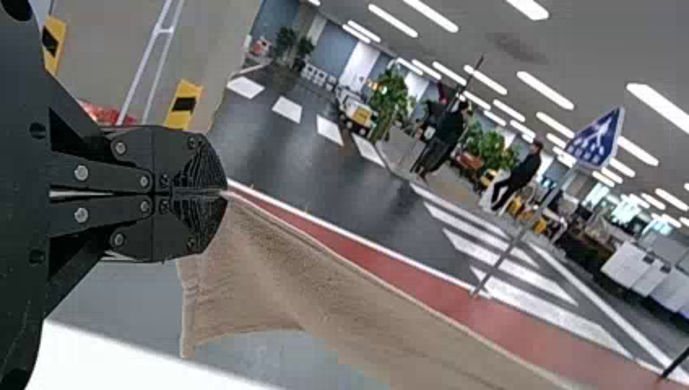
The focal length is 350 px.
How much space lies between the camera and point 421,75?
8.201m

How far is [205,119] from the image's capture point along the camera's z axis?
2328 mm

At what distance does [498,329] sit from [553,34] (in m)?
3.472

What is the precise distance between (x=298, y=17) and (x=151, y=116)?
824.3cm

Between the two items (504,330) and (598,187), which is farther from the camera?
(598,187)

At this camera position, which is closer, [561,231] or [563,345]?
[563,345]

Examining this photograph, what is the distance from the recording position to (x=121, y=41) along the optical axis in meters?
1.689

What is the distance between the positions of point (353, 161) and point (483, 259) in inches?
101.52

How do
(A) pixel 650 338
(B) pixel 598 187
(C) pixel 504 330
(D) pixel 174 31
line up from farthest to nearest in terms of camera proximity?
(B) pixel 598 187 > (A) pixel 650 338 > (C) pixel 504 330 > (D) pixel 174 31

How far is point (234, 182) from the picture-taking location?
301.7cm

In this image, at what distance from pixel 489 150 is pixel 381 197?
154.77 inches

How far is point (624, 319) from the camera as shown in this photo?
5.449 metres

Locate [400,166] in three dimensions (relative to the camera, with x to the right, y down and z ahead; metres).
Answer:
(1.171, -0.570, 7.400)

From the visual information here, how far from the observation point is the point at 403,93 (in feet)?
26.306

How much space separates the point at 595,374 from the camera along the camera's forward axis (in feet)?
10.254

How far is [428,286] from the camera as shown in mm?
3072

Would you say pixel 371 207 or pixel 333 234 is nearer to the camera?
pixel 333 234

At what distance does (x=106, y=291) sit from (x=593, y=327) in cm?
513.5

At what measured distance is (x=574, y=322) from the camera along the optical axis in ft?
13.524

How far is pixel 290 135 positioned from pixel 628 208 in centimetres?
728.6

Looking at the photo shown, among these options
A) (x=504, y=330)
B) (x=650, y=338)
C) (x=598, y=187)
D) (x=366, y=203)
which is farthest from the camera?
(x=598, y=187)

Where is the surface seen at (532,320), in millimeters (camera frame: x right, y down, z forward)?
(1902, 1293, 3544)

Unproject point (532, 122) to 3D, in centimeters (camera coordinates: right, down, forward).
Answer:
(402.1, -152.6, 750.4)
